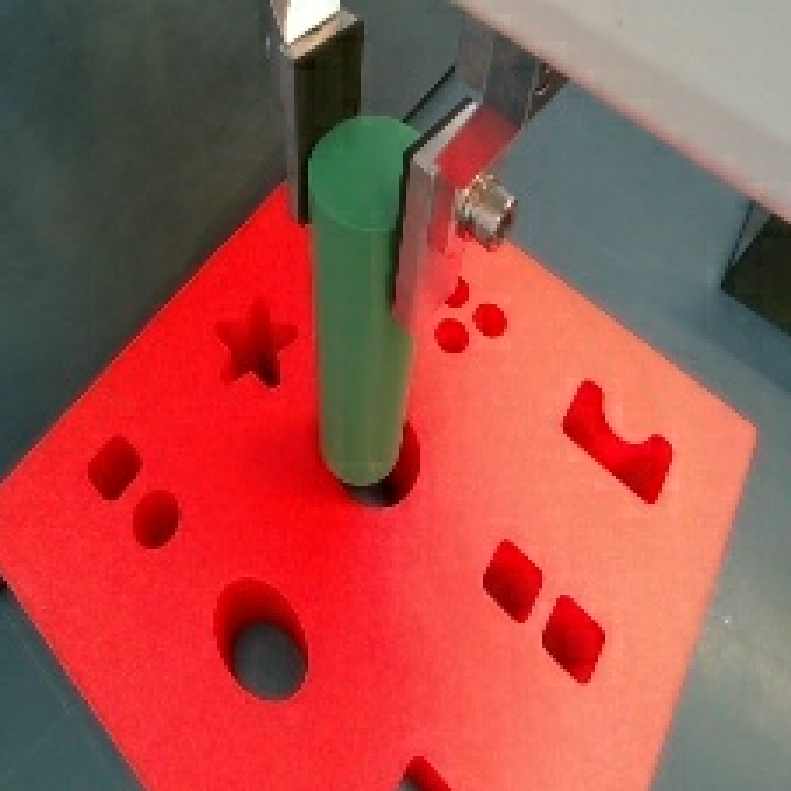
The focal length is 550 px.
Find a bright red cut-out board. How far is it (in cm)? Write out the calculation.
Location: (526, 621)
Edge pixels: (39, 447), (700, 615)
Size in pixels = √((700 − 39)² + (615 − 447)²) = 682 px
Physical size ≈ 25.8 cm
Distance = focal length × physical size / size in pixels = 550 × 25.8 / 682 = 20.8 cm
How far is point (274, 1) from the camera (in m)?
0.12
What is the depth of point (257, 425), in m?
0.23
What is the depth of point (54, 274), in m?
0.25
